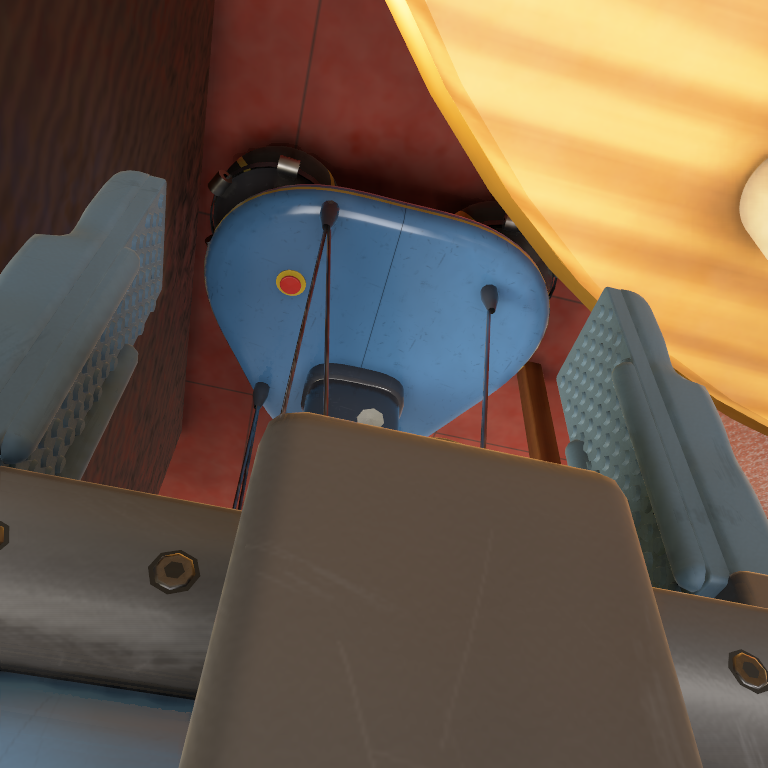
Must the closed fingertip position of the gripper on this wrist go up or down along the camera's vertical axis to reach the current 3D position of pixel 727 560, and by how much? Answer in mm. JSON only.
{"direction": "down", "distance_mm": 47}

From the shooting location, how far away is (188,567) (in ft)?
0.221

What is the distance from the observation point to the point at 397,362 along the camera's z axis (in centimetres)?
120.6

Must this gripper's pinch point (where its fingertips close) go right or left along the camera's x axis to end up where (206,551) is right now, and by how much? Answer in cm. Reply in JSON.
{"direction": "left", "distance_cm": 1.7}

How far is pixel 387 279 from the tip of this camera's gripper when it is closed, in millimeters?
951

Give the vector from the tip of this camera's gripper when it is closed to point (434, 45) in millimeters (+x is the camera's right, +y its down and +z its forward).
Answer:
(28, -162, 222)

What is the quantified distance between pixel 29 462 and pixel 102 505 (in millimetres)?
34

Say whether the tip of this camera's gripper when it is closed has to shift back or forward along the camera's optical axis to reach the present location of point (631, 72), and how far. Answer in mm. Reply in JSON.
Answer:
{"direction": "forward", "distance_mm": 222}

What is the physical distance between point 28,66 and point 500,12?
36.8 cm

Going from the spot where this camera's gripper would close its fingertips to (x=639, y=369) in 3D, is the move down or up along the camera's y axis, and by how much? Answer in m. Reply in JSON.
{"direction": "down", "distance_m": 0.019}

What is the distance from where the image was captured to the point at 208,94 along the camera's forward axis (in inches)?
46.80

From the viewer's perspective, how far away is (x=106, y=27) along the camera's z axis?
66.3cm

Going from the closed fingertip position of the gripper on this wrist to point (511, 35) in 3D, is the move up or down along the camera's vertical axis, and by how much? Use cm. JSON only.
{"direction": "up", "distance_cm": 16.2}

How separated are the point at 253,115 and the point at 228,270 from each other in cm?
30.6

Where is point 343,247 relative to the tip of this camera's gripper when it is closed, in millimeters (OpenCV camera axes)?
(-61, -186, 907)

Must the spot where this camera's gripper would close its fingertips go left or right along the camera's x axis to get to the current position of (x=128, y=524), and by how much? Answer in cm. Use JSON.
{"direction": "left", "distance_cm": 2.5}

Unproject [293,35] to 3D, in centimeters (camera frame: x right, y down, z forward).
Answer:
(-14.5, -55.9, 112.2)

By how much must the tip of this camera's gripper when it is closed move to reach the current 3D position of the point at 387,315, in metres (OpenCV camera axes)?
(0.007, -0.090, 0.986)

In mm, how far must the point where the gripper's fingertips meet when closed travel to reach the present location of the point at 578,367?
49

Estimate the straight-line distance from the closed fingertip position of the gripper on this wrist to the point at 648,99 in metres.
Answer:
0.305
